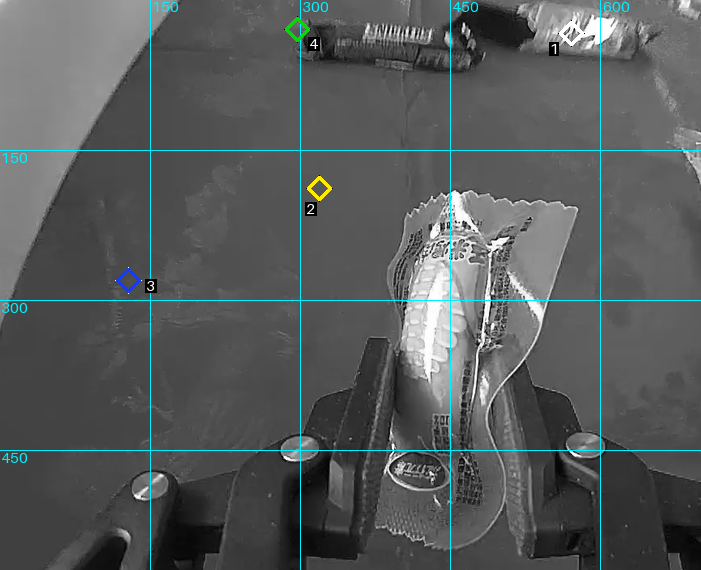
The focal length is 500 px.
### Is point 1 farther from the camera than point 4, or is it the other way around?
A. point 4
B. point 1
B

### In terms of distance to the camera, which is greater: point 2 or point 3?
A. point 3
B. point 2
B

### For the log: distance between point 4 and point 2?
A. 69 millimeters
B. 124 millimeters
B

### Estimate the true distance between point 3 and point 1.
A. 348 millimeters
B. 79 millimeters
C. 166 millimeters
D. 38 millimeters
A

